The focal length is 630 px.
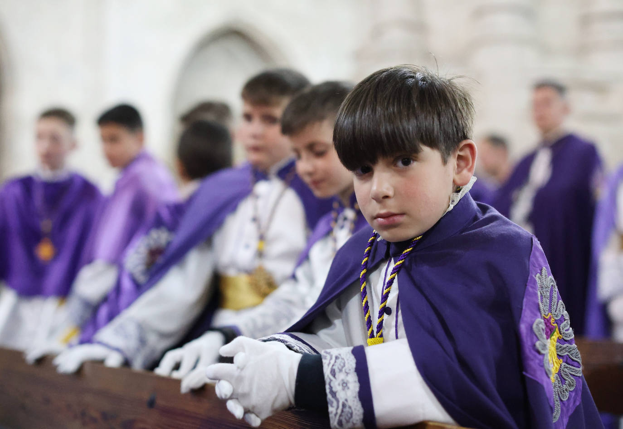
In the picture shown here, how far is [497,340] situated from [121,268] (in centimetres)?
208

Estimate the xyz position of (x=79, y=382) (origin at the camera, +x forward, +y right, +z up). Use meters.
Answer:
(2.12, -0.78, -0.56)

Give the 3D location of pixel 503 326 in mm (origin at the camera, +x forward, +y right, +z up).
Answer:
(1169, 355, -207)

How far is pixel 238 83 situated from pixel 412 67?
7653 mm

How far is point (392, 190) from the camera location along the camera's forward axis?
1.19 m

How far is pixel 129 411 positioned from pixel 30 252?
256 centimetres

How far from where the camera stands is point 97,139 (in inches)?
268

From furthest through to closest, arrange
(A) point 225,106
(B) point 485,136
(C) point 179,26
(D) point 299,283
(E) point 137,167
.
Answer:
(C) point 179,26 → (B) point 485,136 → (A) point 225,106 → (E) point 137,167 → (D) point 299,283

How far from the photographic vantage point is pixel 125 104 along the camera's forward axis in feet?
12.7

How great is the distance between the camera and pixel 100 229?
351 centimetres

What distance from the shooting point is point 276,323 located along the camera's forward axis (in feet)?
6.41

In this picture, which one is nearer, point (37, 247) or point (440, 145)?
point (440, 145)

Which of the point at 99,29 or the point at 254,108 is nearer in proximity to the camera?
the point at 254,108

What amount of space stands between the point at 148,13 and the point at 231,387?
688 cm

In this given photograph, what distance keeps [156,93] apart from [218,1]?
158cm

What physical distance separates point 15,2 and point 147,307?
16.6ft

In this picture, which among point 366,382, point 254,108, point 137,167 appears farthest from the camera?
point 137,167

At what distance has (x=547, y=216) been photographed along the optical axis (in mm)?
4512

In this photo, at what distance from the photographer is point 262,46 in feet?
28.2

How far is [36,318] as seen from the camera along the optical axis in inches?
156

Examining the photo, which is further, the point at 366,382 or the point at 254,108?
the point at 254,108

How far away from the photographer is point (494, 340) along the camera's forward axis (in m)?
1.17

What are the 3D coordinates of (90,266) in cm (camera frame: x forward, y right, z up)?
(324, -113, -26)
